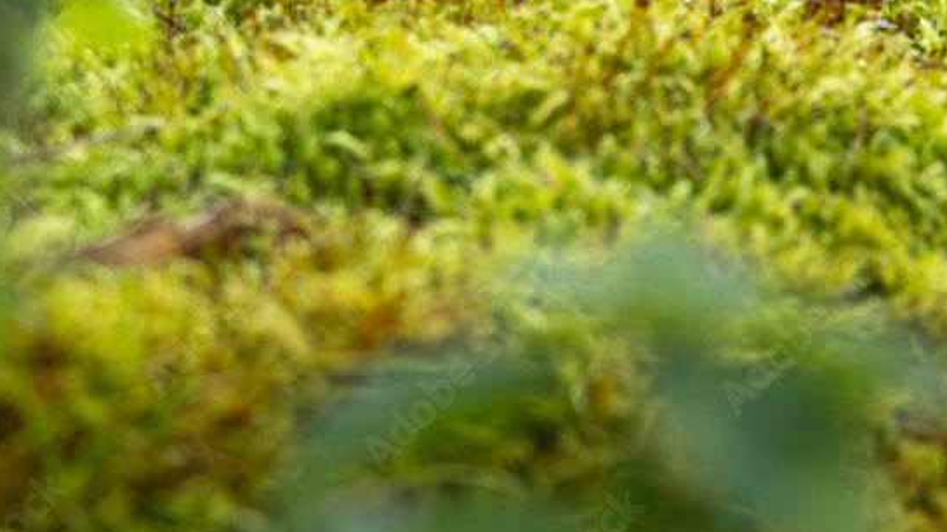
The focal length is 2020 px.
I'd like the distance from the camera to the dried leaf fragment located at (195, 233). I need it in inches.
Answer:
12.0
